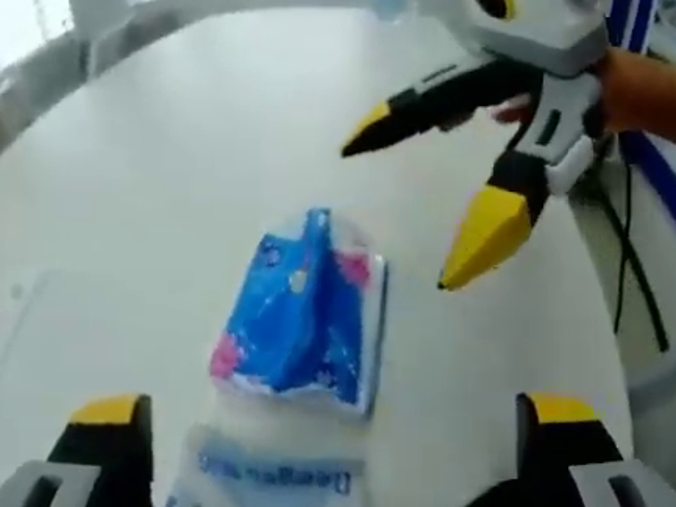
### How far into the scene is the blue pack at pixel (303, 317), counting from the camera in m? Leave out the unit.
0.20

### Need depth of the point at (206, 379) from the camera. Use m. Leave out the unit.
0.20

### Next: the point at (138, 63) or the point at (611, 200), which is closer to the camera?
point at (138, 63)

